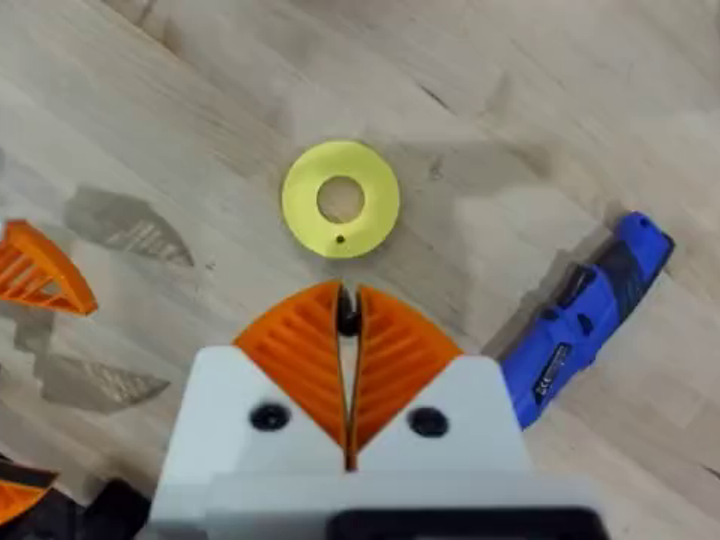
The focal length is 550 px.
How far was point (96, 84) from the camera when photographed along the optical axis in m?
0.402

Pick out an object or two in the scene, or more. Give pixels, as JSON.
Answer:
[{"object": "small dark screw", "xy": [348, 312]}]

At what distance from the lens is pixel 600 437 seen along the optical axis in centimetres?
47.4

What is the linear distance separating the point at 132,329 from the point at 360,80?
268mm

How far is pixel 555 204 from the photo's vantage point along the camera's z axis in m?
0.435

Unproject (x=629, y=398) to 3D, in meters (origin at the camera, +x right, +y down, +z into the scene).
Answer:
(0.222, 0.106, 0.468)

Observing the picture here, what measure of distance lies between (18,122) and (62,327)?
6.48 inches

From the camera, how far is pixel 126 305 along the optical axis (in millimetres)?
436

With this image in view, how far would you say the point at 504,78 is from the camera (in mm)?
415

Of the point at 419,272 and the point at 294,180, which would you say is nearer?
the point at 294,180

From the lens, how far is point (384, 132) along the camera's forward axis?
0.418m

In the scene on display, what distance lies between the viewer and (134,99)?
0.405 meters

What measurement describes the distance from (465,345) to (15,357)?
1.217ft

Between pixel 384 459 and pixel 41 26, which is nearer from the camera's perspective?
pixel 384 459

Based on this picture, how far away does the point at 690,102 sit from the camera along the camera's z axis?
0.424 meters

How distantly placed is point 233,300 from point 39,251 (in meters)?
0.190

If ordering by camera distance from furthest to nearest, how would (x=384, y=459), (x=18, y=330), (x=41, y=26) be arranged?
(x=18, y=330)
(x=41, y=26)
(x=384, y=459)

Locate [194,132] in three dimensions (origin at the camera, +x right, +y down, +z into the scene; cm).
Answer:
(-12.7, -10.5, 41.1)
